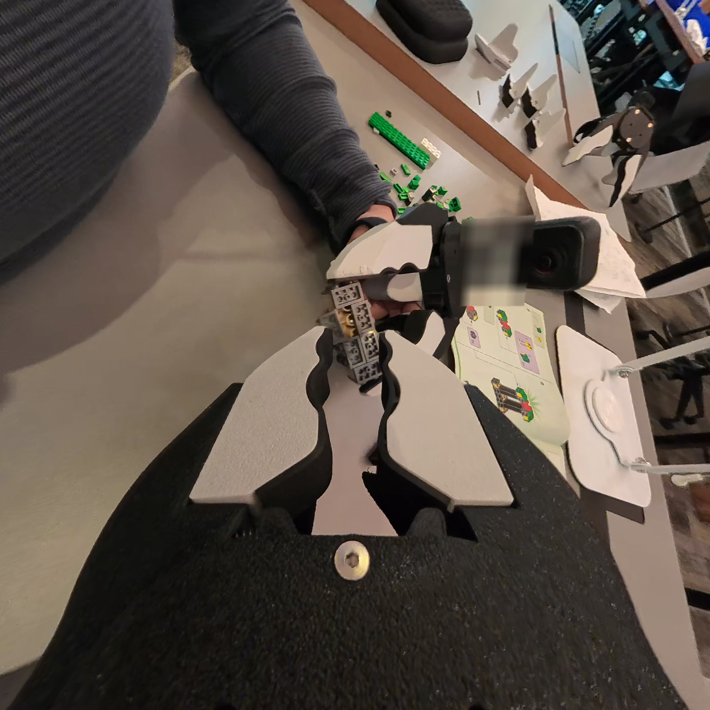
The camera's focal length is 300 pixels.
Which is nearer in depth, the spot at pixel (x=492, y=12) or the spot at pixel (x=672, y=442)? spot at pixel (x=492, y=12)
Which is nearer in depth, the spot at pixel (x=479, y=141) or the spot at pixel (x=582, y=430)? spot at pixel (x=582, y=430)
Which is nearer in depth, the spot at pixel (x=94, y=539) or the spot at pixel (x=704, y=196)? spot at pixel (x=94, y=539)
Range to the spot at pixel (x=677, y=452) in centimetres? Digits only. 184
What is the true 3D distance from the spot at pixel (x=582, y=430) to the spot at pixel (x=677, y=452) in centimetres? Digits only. 230
